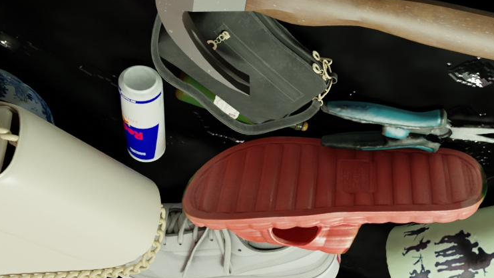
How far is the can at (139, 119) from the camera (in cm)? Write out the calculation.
Edge pixels: (138, 65), (145, 162)
Actual size across the line of sight: about 7.9 cm
Size in pixels = sqrt((145 - 138)^2 + (162 - 65)^2) = 97 px
Focal length: about 610 px
Depth = focal length * actual size / size in pixels = 610 * 7.9 / 97 = 49.7 cm
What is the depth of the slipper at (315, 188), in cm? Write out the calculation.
Edge pixels: (188, 182), (479, 207)
Actual size across the line of sight: about 24.7 cm
Size in pixels = sqrt((479 - 188)^2 + (207 - 182)^2) = 292 px
Depth = focal length * actual size / size in pixels = 610 * 24.7 / 292 = 51.6 cm
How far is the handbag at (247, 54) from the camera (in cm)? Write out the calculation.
Edge pixels: (158, 16), (303, 123)
Actual size across the line of sight: about 12.2 cm
Size in pixels = sqrt((303 - 158)^2 + (123 - 16)^2) = 180 px
Depth = focal length * actual size / size in pixels = 610 * 12.2 / 180 = 41.3 cm
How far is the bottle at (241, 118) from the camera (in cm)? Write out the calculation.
Edge pixels: (179, 77), (307, 128)
Actual size across the line of sight: about 10.8 cm
Size in pixels = sqrt((307 - 179)^2 + (128 - 77)^2) = 138 px
Depth = focal length * actual size / size in pixels = 610 * 10.8 / 138 = 47.7 cm
